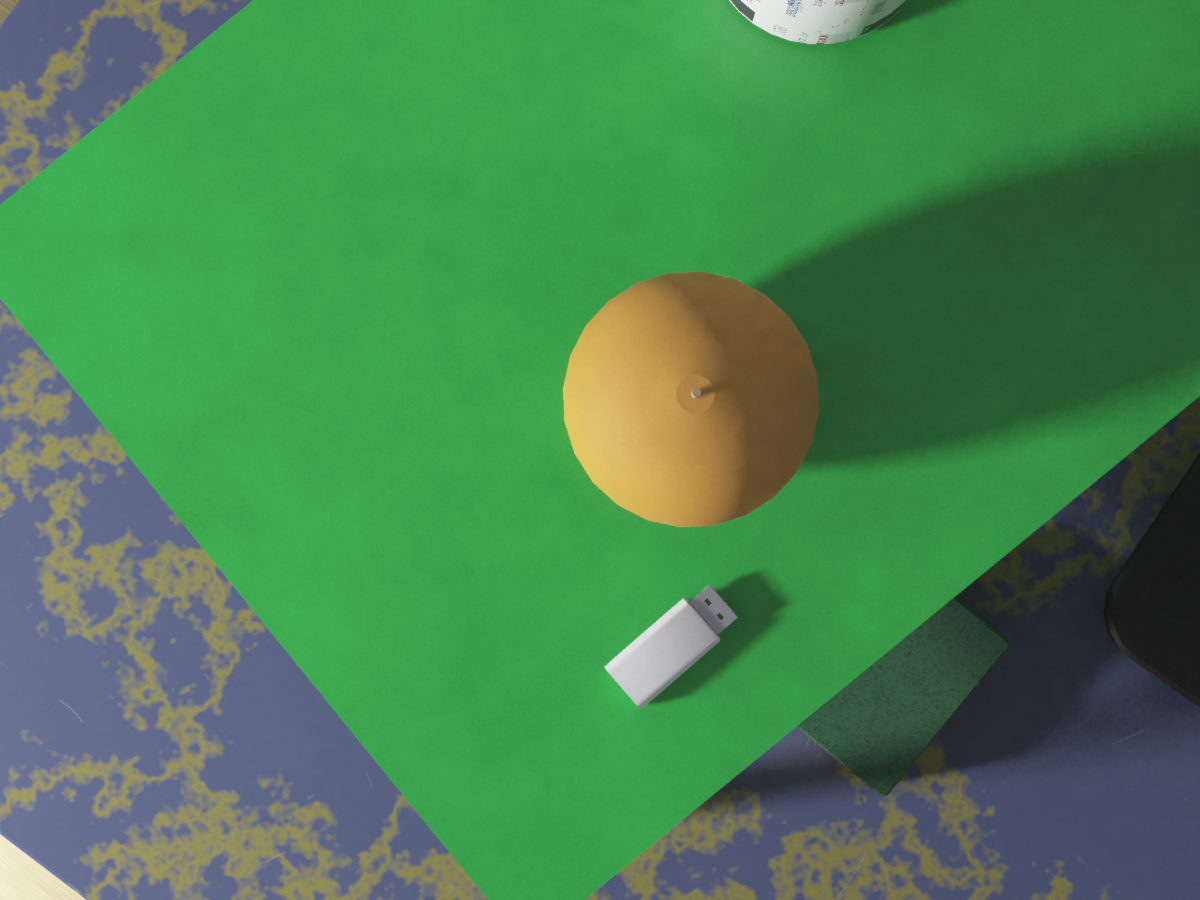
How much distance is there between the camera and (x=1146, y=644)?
1047 mm

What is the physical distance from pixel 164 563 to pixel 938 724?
357 millimetres

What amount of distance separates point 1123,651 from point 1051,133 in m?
0.359

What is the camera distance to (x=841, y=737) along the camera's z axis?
1.019m

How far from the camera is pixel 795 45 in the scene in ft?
2.500

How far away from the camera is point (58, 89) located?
106.4 cm

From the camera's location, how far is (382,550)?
29.84 inches

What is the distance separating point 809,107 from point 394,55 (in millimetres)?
138

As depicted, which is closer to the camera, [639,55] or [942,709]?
[639,55]

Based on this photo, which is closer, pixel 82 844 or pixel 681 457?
pixel 681 457

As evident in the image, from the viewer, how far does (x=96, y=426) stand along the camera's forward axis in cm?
106.0

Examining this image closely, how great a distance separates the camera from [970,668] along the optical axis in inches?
40.16

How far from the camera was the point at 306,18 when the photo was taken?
762 millimetres

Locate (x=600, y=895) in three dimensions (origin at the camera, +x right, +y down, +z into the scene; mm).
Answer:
(0, 203, 1055)

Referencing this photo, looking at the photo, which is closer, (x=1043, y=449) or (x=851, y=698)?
(x=1043, y=449)

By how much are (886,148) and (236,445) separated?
235mm

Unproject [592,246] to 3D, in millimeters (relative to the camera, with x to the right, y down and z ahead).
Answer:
(-2, -67, 760)
